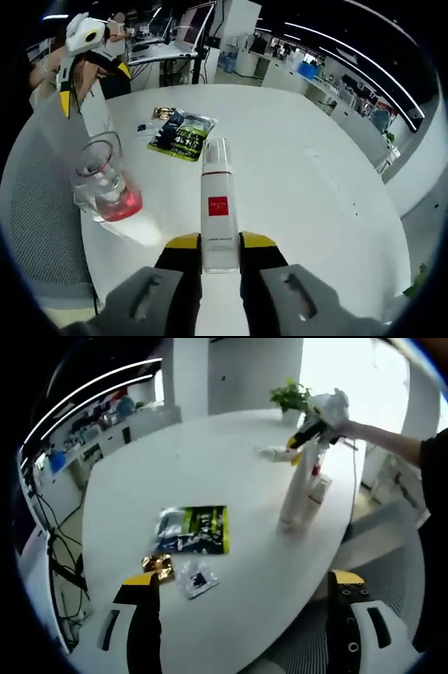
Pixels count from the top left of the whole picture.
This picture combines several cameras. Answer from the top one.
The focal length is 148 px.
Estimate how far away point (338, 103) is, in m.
1.461
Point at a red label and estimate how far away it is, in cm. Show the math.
Location: (217, 210)
Opposite edges: (218, 196), (218, 216)
Size in pixels = 216 - 196 = 20 px
Physical size ≈ 1.5 cm
Distance from the camera = focal length · physical size / size in pixels = 148 · 1.5 / 20 = 11.1 cm
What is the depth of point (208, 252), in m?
0.090
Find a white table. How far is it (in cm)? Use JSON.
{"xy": [294, 161], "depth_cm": 34.7}
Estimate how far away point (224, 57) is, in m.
2.876
